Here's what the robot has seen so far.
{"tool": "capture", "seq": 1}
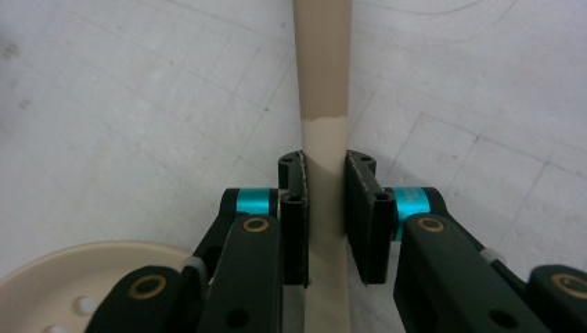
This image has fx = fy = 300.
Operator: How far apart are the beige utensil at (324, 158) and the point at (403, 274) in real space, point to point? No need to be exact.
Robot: ~0.04m
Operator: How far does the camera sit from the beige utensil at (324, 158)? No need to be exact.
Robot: ~0.09m
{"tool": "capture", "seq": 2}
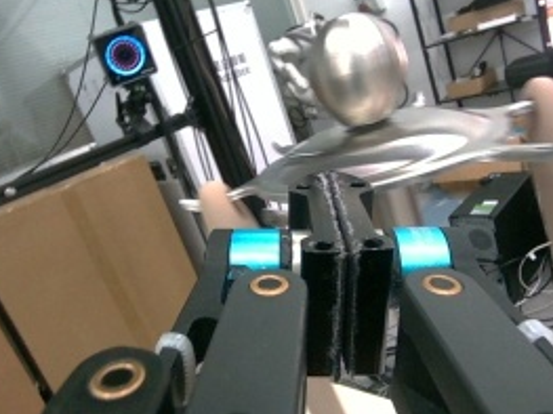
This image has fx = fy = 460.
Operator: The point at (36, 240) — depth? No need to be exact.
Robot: ~1.75m
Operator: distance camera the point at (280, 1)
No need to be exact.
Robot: ~3.44m
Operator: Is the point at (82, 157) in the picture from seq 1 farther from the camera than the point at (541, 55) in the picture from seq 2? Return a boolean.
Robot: false
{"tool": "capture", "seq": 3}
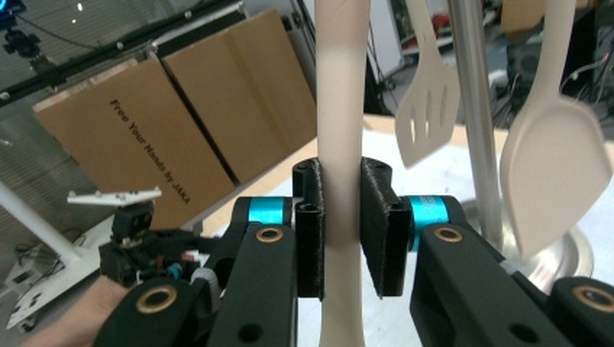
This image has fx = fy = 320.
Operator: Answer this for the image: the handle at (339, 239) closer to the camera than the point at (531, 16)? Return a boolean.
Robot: true
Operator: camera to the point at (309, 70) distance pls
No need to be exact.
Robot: ~2.23m
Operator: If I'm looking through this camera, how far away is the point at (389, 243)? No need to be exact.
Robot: ~0.08m
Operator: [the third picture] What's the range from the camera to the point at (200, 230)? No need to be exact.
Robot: ~0.60m
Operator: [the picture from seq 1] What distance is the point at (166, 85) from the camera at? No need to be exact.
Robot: ~0.16m
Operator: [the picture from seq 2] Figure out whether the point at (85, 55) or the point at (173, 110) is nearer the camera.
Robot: the point at (173, 110)
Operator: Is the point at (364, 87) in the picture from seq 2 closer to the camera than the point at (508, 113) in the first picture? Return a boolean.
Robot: false
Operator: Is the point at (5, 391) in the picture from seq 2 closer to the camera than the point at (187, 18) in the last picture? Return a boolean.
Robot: false
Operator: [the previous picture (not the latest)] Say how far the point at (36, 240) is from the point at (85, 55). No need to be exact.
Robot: ~1.44m
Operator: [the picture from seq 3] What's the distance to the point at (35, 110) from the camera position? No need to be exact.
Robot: ~1.54m
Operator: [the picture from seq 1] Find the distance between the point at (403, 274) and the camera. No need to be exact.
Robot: ~0.07m
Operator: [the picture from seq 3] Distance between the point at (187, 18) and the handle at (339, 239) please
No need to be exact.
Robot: ~1.22m
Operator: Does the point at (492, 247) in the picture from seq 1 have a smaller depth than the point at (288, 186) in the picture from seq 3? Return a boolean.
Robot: true
